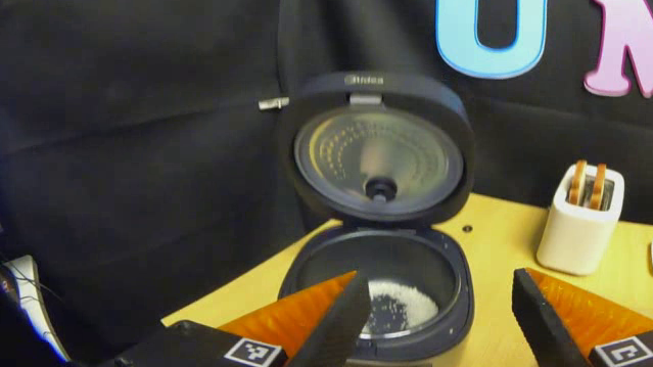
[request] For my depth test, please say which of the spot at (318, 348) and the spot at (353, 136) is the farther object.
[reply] That's the spot at (353, 136).
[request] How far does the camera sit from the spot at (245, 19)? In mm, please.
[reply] 878 mm, roughly.
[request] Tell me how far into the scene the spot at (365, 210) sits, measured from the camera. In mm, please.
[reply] Estimated at 461 mm.
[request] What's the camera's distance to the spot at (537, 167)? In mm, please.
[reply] About 691 mm.
